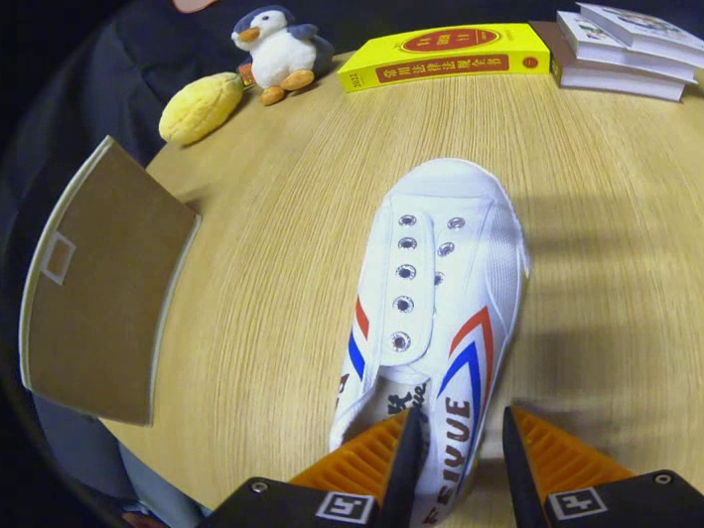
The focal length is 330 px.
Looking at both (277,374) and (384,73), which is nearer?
(277,374)

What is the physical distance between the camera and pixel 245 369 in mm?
228

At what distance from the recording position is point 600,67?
0.202 meters

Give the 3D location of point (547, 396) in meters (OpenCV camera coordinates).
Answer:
(0.098, 0.082, 0.136)

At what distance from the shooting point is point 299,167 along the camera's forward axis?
1.077 feet

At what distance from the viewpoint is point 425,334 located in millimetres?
147

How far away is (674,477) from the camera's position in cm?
3.4

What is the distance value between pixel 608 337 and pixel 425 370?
107 millimetres

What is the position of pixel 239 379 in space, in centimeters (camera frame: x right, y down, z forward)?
(-9.2, 9.5, 22.6)

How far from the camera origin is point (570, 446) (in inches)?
3.15

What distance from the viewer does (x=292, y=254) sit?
264mm

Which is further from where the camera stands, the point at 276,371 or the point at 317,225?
the point at 317,225

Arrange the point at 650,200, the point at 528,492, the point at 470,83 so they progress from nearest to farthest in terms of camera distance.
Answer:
the point at 528,492, the point at 650,200, the point at 470,83

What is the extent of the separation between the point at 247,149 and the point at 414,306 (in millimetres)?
372

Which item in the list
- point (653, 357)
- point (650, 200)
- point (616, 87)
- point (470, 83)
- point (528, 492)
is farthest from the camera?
point (470, 83)

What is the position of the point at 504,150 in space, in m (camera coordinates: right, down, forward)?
(0.120, -0.113, 0.236)

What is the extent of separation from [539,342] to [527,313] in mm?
22

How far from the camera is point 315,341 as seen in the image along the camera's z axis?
0.214 metres

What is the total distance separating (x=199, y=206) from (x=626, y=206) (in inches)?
17.65

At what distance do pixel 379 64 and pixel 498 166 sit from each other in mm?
234

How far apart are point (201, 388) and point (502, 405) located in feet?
0.775

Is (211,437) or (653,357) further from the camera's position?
(211,437)

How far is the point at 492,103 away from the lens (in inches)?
10.86
